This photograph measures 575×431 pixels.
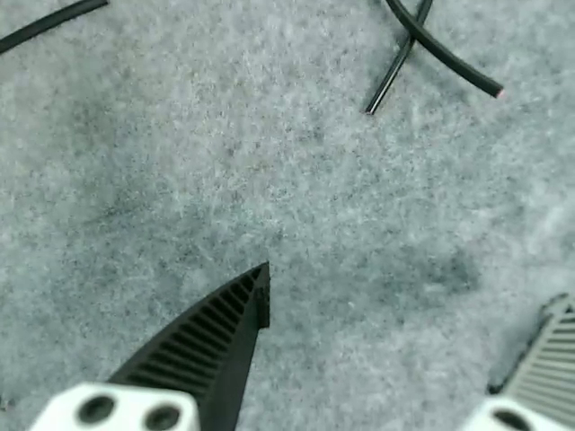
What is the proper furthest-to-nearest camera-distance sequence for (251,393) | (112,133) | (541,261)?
1. (112,133)
2. (251,393)
3. (541,261)

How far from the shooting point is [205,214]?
0.162 metres

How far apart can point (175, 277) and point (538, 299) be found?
130 mm

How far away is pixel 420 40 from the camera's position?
0.134 m

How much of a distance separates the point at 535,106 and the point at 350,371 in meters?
0.108

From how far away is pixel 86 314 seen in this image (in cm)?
17.7

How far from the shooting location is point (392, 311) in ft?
0.458

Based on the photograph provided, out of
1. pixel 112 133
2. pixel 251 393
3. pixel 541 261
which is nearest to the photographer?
pixel 541 261

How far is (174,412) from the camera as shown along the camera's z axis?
0.235ft

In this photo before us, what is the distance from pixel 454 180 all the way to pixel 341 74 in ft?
0.181

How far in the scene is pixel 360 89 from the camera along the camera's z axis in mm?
147

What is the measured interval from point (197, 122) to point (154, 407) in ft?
0.388

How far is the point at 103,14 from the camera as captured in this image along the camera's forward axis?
0.178 metres

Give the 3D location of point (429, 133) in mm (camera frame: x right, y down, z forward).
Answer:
(49, -28, 140)

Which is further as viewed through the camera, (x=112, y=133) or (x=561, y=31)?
(x=112, y=133)

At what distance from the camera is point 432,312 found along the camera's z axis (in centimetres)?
13.7

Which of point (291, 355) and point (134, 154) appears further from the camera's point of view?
point (134, 154)

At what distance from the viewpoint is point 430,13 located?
141 mm

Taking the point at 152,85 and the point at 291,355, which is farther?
the point at 152,85

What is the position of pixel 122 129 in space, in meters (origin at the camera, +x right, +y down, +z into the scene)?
(-0.070, -0.037, 0.174)

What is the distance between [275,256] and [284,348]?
3.4 cm

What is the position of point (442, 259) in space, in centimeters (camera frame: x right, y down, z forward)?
(5.2, 1.5, 13.6)

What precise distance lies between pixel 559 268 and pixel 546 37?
75 millimetres
